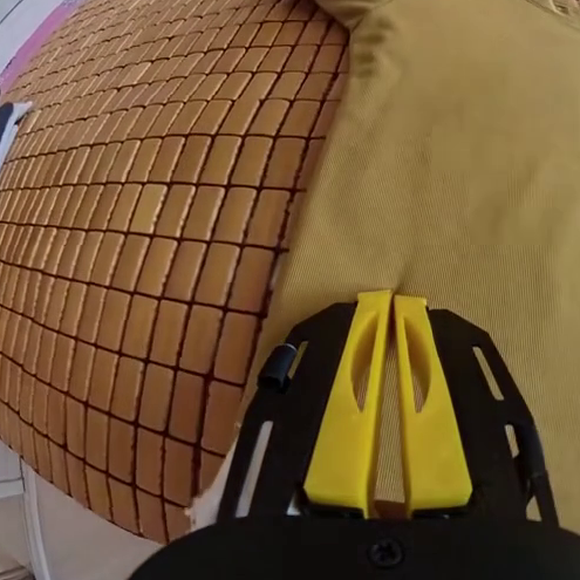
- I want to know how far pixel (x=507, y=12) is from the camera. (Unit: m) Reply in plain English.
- Measured from the camera, pixel (x=507, y=12) is 0.209 meters away.
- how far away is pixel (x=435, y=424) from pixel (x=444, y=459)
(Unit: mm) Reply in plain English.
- From pixel (x=444, y=459) to pixel (x=435, y=424) it is 10 millimeters.
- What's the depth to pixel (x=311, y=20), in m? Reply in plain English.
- The camera is separated from pixel (x=311, y=20) by 0.267 meters.
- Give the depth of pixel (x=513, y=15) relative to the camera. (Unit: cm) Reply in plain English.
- Looking through the camera, pixel (x=513, y=15) is about 20.7 centimeters away.
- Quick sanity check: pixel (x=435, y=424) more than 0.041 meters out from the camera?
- yes
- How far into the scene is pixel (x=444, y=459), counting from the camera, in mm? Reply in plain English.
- Pixel (x=444, y=459) sits 60 millimeters from the camera.
